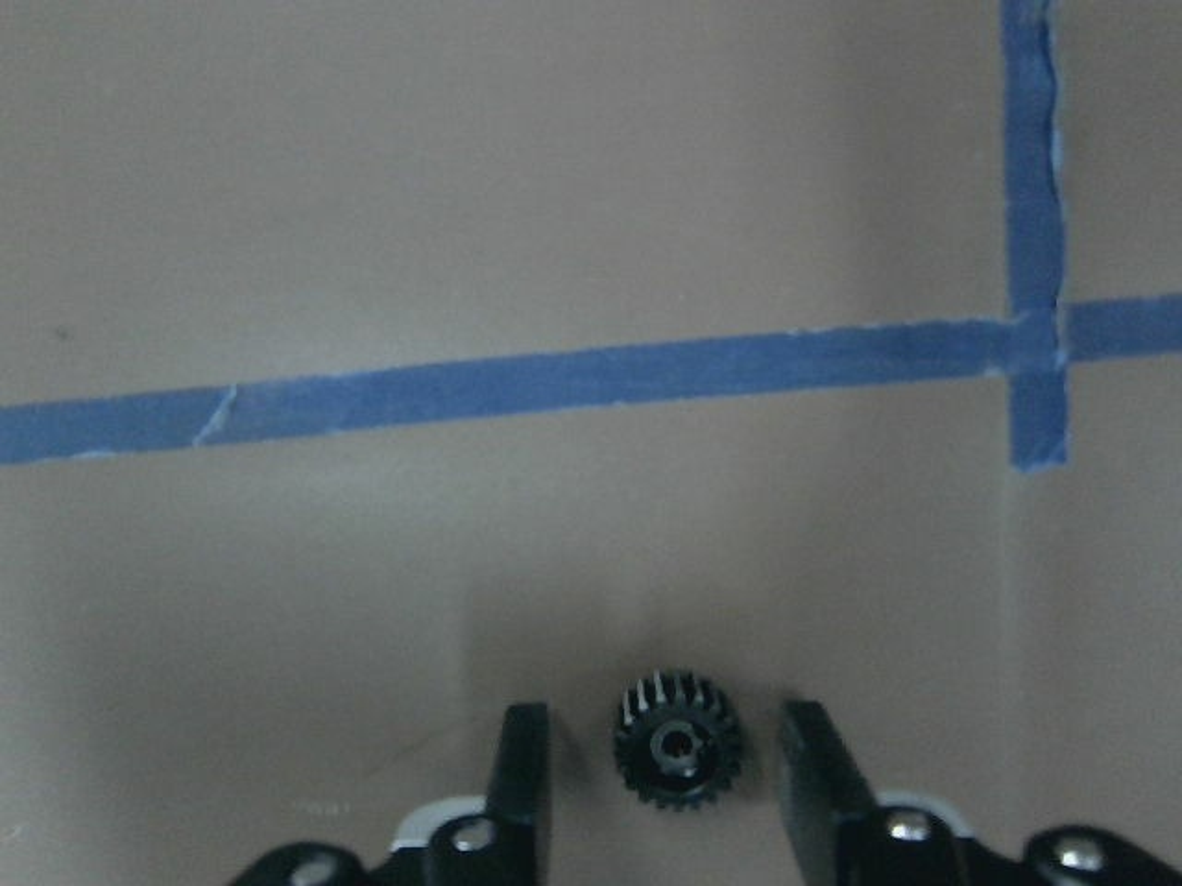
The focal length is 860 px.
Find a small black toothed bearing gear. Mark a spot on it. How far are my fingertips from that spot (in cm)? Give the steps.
Where the fingertips would meet: pixel (662, 753), depth ≈ 16.0 cm
Small black toothed bearing gear: pixel (678, 742), depth ≈ 14.8 cm
Ahead = object depth - fingertip depth = 14.8 - 16.0 = -1.2 cm
Right of the fingertips ≈ 0.2 cm
Down from the fingertips ≈ -0.6 cm
Straight-line distance = √(ahead² + right² + down²) = √((-1.2)² + 0.2² + (-0.6)²) = 1.4 cm
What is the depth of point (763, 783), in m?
0.155
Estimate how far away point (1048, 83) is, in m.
0.138
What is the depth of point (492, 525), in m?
0.149
